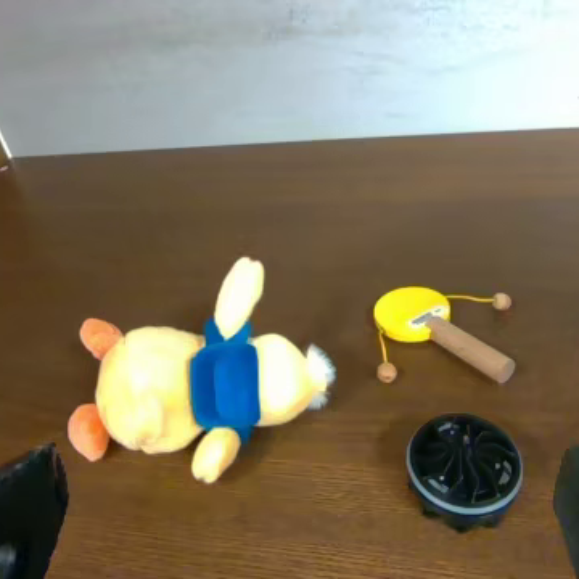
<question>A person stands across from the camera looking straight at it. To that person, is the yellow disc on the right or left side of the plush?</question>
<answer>Left</answer>
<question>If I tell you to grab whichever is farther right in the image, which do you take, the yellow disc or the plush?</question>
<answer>The yellow disc</answer>
